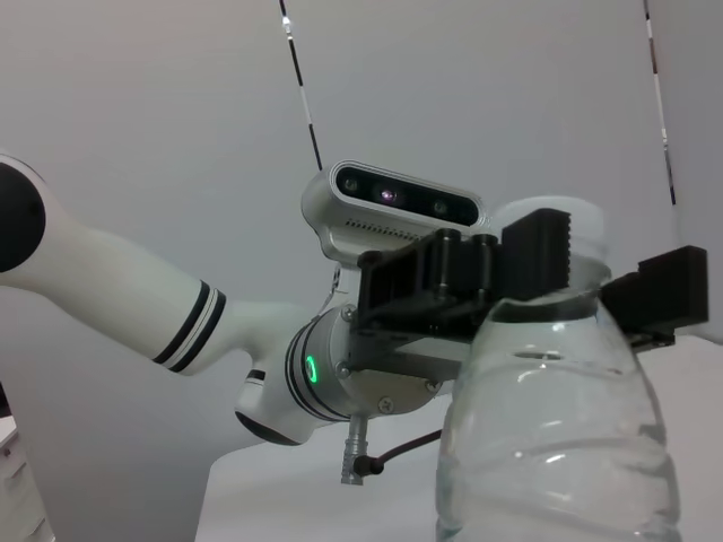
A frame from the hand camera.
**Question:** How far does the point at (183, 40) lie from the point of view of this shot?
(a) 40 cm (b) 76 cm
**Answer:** (b)

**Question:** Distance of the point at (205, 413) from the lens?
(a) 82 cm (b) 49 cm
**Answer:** (a)

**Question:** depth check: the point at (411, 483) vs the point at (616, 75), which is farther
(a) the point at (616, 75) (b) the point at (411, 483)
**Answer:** (a)

